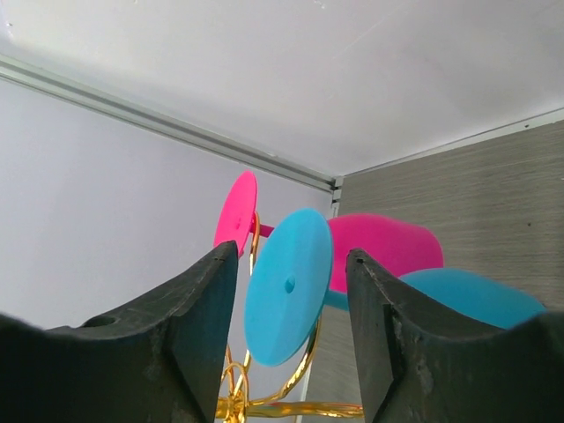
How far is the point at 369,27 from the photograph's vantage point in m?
0.38

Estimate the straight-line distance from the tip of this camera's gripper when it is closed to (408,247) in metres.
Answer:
0.18

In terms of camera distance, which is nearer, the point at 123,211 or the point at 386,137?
the point at 386,137

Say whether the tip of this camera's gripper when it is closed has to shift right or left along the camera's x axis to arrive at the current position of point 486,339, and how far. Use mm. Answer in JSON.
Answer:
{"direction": "right", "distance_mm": 20}

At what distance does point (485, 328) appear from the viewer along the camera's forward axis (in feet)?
0.24

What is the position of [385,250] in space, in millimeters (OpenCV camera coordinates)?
(80, 30, 290)

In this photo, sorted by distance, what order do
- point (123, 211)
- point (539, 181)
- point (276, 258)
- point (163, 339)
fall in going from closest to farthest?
point (163, 339) → point (276, 258) → point (539, 181) → point (123, 211)

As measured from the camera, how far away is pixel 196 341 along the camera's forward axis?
0.09 m

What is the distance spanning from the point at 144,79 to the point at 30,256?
0.32m

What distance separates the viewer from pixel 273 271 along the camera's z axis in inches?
7.68

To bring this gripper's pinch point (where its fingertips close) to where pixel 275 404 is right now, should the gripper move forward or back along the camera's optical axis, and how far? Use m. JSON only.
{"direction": "forward", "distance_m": 0.110}

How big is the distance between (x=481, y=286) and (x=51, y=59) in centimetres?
63.6

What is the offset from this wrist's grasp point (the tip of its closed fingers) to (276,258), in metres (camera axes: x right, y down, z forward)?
(-0.006, 0.007, 0.048)

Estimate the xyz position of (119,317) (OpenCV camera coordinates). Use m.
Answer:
(-0.033, 0.022, 0.079)

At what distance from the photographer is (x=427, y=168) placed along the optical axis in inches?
22.93

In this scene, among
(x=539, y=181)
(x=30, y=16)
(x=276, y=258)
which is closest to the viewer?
(x=276, y=258)

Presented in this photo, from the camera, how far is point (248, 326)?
0.19 meters

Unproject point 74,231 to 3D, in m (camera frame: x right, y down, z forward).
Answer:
(-0.336, 0.032, 0.627)

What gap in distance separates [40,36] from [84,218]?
273 millimetres

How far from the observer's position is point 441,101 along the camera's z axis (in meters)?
0.48

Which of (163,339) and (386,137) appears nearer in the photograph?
(163,339)

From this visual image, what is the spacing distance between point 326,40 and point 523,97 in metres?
0.24

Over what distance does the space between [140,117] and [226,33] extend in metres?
0.30

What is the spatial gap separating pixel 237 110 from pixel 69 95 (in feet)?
0.89

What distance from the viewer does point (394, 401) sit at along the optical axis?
0.248 ft

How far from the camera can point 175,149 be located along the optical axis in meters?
0.72

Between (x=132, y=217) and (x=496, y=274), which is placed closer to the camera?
(x=496, y=274)
